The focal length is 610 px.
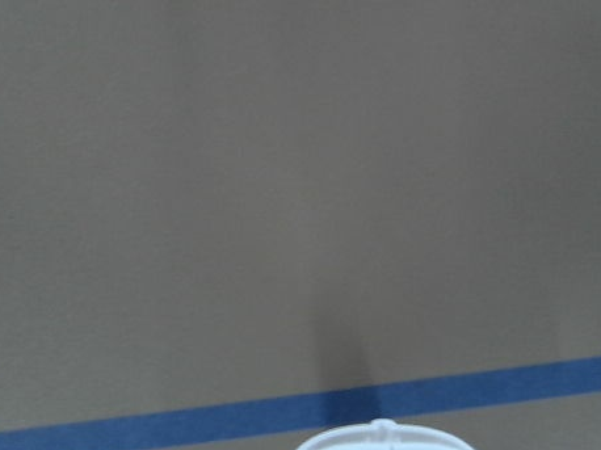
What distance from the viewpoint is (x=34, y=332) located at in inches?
6.91

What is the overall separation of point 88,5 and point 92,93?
0.024 metres

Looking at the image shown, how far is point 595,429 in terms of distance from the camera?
0.575ft

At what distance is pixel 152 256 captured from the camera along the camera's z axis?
175 mm

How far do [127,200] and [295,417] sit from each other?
0.078 metres

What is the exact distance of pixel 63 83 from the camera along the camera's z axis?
17.4cm

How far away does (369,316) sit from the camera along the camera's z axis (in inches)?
6.89

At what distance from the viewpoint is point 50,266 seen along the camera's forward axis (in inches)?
6.90

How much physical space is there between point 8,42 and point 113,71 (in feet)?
0.095

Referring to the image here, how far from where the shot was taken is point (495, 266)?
0.573 ft

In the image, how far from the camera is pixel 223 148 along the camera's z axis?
0.174 meters

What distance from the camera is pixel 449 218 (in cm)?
17.4

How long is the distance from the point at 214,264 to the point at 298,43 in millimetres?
66

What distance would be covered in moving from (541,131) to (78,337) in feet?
0.476

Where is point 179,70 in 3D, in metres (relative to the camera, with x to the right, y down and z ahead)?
(-0.033, -0.043, 0.174)

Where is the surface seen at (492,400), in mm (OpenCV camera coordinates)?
(57, 52, 176)

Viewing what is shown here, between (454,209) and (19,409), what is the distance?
137 mm

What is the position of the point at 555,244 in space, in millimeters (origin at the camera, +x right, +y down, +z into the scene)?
(75, 6, 174)
